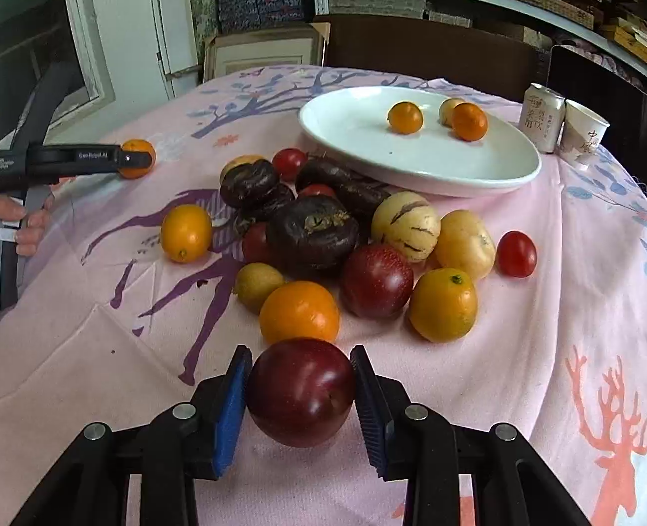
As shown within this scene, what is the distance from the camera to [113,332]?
0.504 ft

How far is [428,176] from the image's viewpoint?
0.655ft

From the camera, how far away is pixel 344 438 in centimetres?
11.7

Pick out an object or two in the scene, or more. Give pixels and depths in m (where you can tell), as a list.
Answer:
- drink can (545, 116)
- white oval plate (450, 171)
- dark red plum (301, 391): 0.091 m
- paper cup (586, 133)

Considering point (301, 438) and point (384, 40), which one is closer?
point (301, 438)

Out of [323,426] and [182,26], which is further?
[182,26]

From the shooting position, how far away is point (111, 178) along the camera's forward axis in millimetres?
292

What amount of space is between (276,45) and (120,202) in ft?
3.977

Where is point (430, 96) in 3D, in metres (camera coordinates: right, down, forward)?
(0.150, -0.230, 0.364)

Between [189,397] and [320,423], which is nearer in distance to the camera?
[320,423]

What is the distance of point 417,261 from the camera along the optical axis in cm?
17.2

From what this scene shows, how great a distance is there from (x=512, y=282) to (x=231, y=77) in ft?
2.288

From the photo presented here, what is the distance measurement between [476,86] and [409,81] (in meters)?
0.663

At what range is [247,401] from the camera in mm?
99

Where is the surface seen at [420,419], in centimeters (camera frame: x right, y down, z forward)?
(2.7, 4.1, 7.2)

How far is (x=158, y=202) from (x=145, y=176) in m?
0.069

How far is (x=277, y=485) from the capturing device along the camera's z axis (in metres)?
0.100

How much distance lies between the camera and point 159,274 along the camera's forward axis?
0.622 feet
